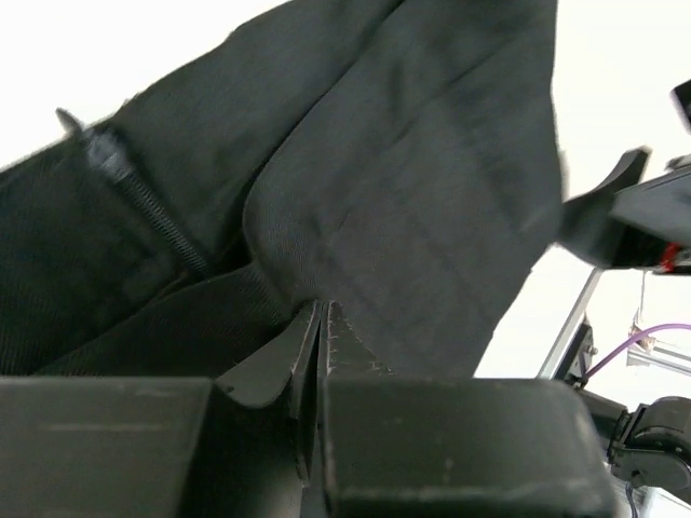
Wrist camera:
The zip at [157, 210] sits 11.1 cm from the camera.
Between pixel [39, 223] and pixel [252, 180], the greater distance from the camera belongs to pixel [252, 180].
The distance from the camera to pixel [227, 201] is 12.4 cm.
Pixel [477, 315] appears at a camera distance of 23.6 cm.
The camera is separated from pixel [611, 370] by 62.3 cm.
